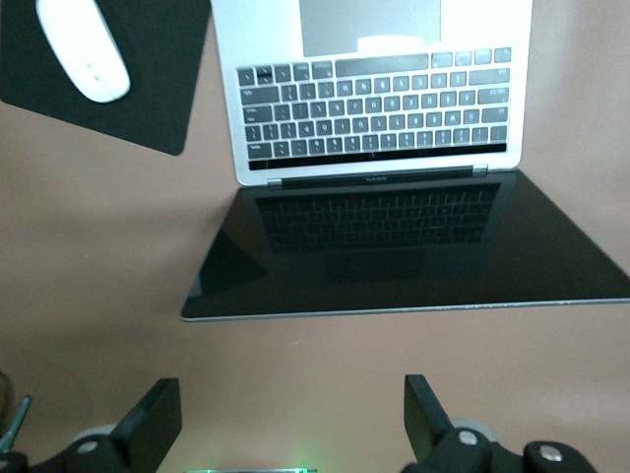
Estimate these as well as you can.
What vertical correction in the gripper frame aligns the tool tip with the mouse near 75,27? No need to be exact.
You'd move 10 inches up.
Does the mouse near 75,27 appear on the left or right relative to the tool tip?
Left, as far as I can tell.
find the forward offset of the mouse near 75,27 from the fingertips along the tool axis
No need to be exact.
The mouse near 75,27: 9 inches.
